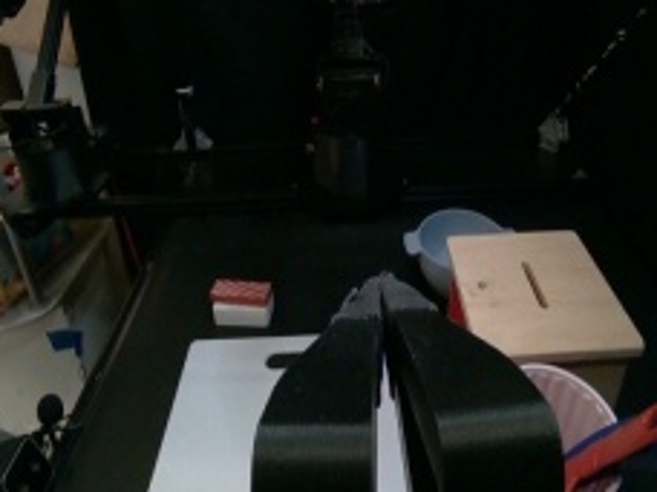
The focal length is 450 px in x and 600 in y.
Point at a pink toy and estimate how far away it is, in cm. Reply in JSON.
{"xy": [246, 303], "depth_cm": 57.7}
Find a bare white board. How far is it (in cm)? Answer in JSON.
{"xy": [220, 470], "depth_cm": 44.2}
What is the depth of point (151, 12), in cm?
79.4
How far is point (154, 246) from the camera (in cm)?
71.2
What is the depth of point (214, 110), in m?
0.863
